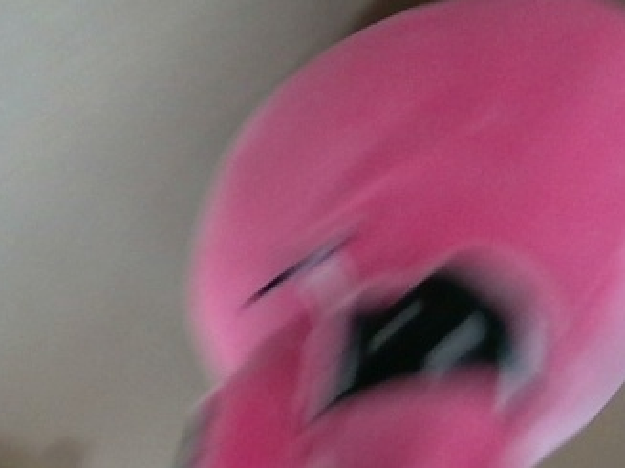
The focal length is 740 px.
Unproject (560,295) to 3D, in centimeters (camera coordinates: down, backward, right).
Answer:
(1.5, -17.6, 6.1)

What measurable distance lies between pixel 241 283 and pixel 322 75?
68 millimetres

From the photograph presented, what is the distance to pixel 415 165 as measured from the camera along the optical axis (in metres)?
0.193

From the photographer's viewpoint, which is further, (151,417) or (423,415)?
(151,417)

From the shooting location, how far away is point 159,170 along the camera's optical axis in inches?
13.81

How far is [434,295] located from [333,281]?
28 mm

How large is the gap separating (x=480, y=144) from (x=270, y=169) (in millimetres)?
62

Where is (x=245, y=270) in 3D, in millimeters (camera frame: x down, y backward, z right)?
(11, -211, -19)

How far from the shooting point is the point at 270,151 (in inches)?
8.80

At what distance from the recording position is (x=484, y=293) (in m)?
0.167

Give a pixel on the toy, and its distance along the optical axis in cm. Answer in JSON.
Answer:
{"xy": [492, 186], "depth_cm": 18.6}

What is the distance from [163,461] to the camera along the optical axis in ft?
1.688

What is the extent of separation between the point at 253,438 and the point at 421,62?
0.369ft

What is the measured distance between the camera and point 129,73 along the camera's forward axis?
0.322 m

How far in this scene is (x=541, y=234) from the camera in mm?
180

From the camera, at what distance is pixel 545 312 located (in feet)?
0.568

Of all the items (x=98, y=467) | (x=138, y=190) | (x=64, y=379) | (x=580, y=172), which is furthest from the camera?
(x=98, y=467)

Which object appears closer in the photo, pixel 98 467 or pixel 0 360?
pixel 0 360
